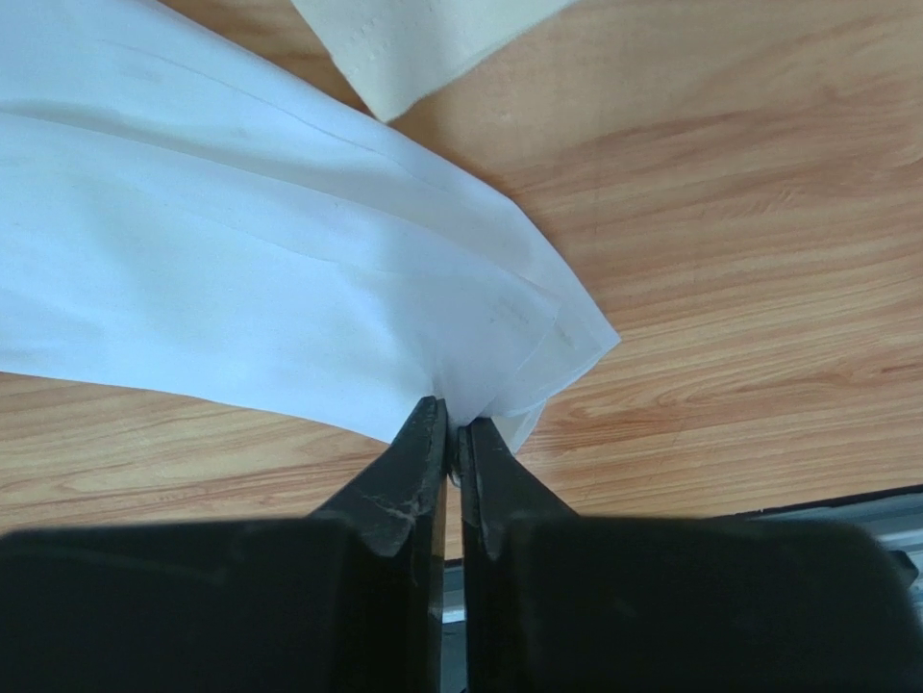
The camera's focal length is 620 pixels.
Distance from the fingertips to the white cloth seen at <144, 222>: eight centimetres.
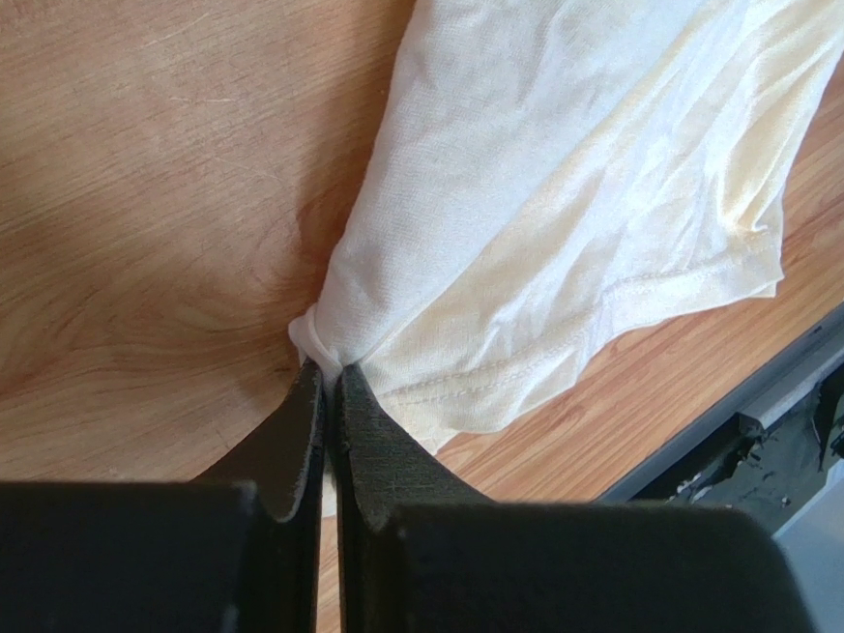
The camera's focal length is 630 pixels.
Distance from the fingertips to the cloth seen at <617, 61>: ten centimetres.
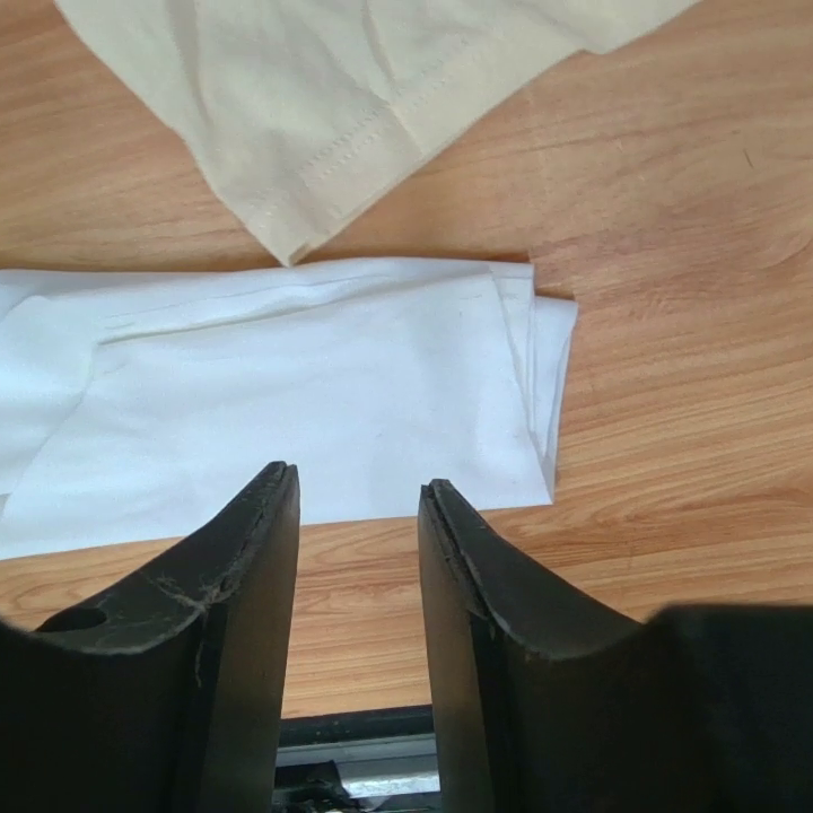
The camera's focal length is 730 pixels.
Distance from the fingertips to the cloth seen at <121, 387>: eleven centimetres.
